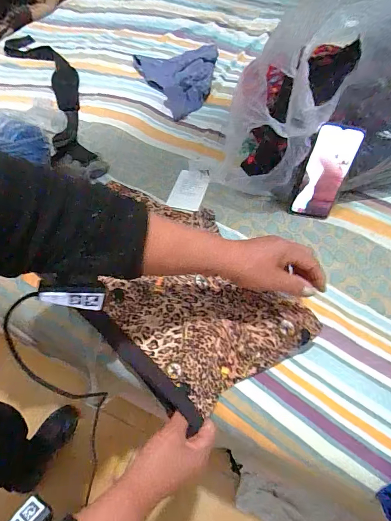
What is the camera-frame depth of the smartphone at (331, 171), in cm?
56.2
